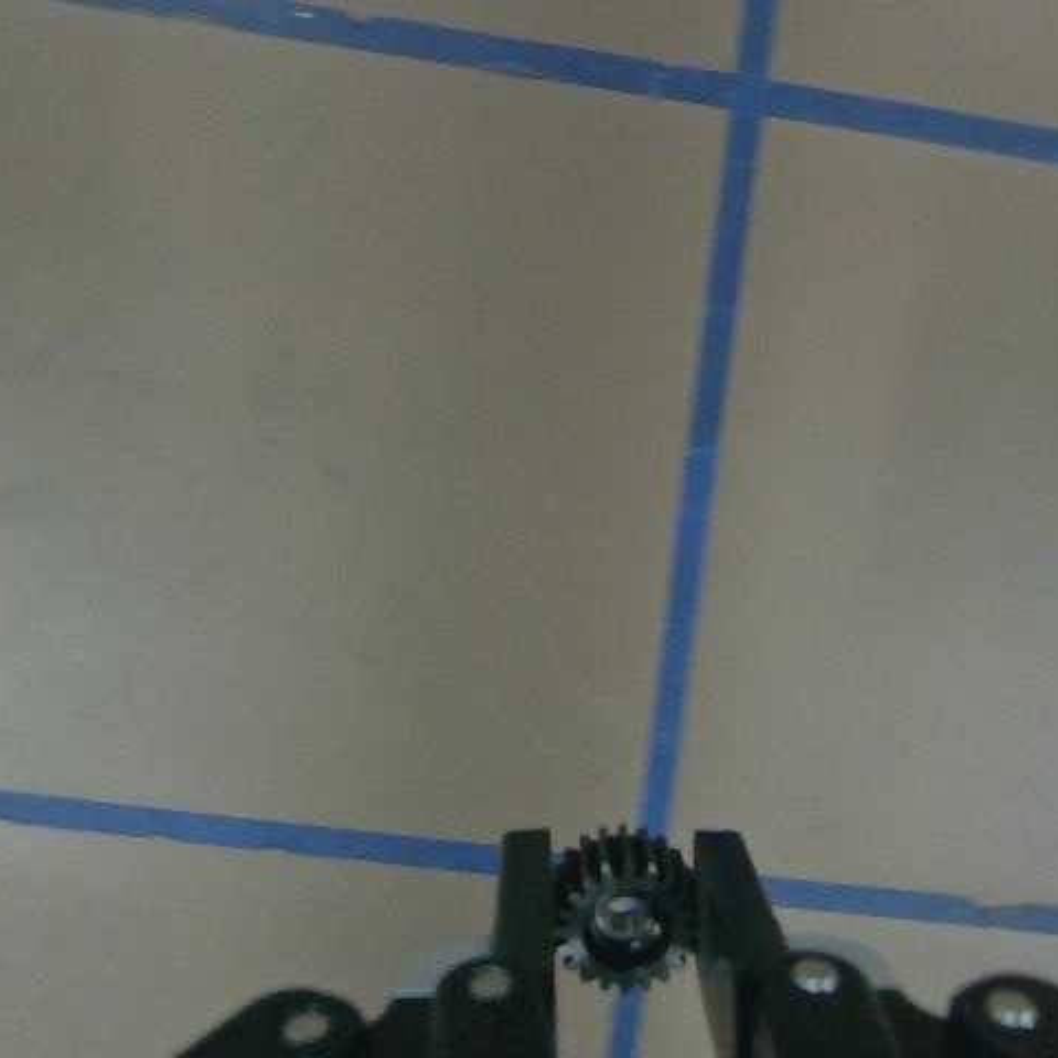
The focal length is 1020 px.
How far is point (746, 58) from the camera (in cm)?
28.3
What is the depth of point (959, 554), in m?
0.31
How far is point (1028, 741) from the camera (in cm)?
32.2
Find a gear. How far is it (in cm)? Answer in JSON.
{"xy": [622, 887], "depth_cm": 14.9}
